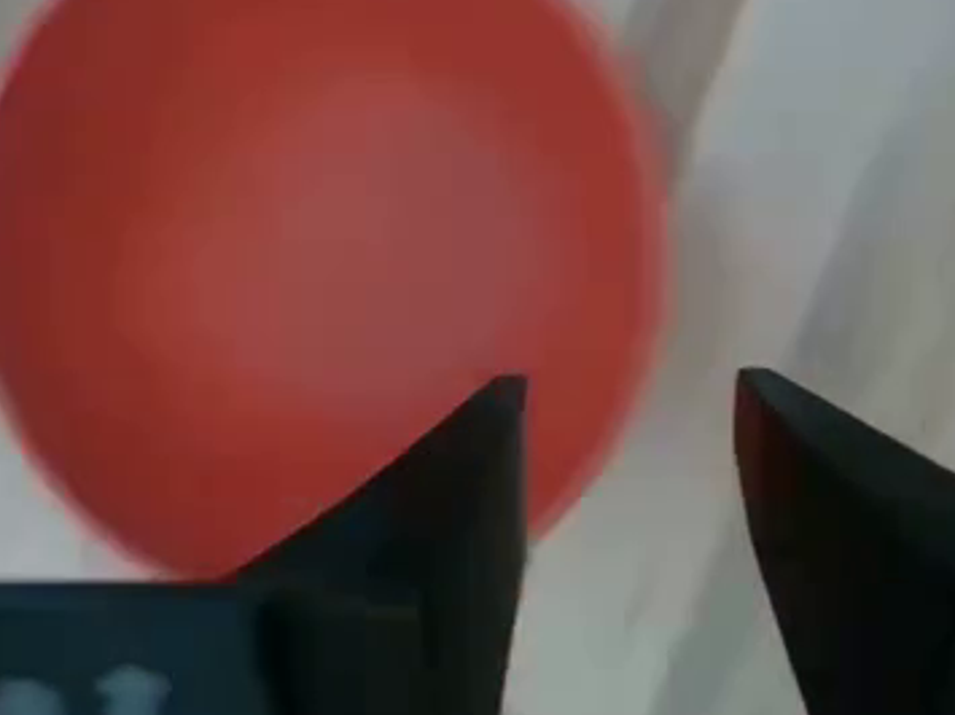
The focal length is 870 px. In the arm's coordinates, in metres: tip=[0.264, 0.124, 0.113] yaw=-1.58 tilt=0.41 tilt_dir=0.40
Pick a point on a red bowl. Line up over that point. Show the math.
Red bowl: pixel (310, 208)
Going straight down, the gripper lands at: (653, 365)
Error right in the picture ~ -0.097 m
Error up in the picture ~ 0.037 m
Picture right, in the arm's axes = (cos(yaw), sin(yaw)) = (cos(-1.58), sin(-1.58)) = (-0.009, -1.000)
Picture up, in the arm's axes = (-sin(yaw), cos(yaw)) = (1.000, -0.009)
Move = error right * picture right + error up * picture up = -0.097 * (-0.009, -1.000) + 0.037 * (1.000, -0.009) = (0.038, 0.097) m
Target = tip + move = (0.264, 0.124) + (0.038, 0.097) = (0.302, 0.221) m
Distance to move = sqrt(0.038**2 + 0.097**2) = 0.104 m
Lined up already (within 0.02 m)? 0.104 >= 0.02, so no
